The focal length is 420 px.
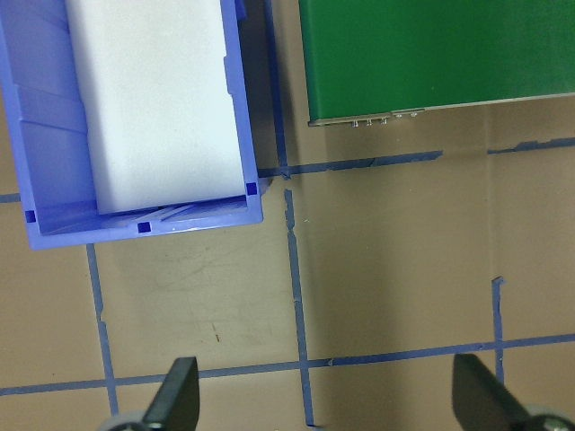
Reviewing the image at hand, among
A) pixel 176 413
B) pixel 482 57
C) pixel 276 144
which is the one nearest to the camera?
pixel 176 413

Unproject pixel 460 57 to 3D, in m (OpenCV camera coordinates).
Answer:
(0.157, -0.147, 0.385)

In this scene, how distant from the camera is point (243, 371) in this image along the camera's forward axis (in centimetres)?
50.8

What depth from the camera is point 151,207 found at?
1.500ft

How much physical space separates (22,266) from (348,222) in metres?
0.389

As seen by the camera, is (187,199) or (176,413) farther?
(187,199)

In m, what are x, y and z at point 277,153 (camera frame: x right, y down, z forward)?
(-0.016, -0.071, 0.471)

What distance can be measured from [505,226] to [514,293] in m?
0.081

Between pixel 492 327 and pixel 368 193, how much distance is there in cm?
21.9

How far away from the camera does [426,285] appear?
488 millimetres

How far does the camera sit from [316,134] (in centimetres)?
46.7

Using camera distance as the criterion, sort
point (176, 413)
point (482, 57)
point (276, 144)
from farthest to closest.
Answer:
point (276, 144), point (482, 57), point (176, 413)

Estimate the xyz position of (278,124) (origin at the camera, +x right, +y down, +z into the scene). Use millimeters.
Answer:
(-14, -103, 466)

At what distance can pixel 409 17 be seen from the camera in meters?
0.383

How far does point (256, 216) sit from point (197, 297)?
19.5 cm

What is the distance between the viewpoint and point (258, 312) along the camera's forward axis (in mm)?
497

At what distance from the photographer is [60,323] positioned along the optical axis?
50.3cm

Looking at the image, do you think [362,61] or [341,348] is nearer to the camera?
[362,61]

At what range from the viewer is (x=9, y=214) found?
486mm

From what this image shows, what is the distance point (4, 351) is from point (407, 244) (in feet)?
1.660

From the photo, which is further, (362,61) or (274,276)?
(274,276)

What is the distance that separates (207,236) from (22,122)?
0.702ft

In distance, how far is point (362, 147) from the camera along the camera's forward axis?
46.8cm
